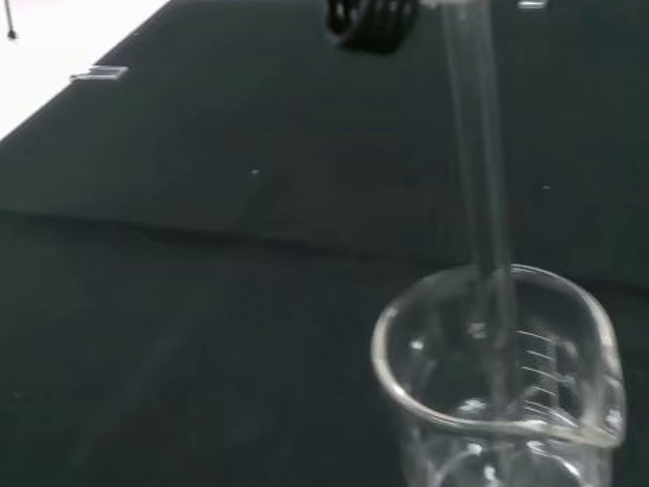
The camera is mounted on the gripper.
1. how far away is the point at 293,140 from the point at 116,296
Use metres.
Approx. 0.164m.
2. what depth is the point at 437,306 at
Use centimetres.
Approx. 27.6cm.
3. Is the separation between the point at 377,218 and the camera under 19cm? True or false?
False.
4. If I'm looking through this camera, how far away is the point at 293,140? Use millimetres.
Approx. 555mm.
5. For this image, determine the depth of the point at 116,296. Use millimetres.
Approx. 459mm.
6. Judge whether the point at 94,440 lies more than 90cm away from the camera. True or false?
False.
